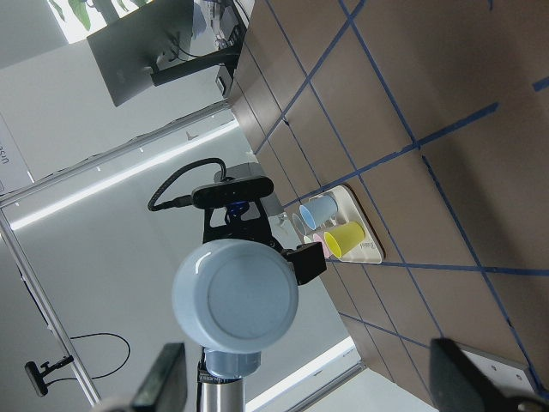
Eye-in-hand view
Where along the depth axis is pixel (272, 154), counting from the camera? Roughly is fine.
=> 140 cm, roughly.
How far off is pixel (139, 39) from whoever took this picture? Roughly is fine.
=> It's 118 cm away.
Depth reading at pixel (343, 116)? Roughly is fine.
=> 85 cm, roughly.
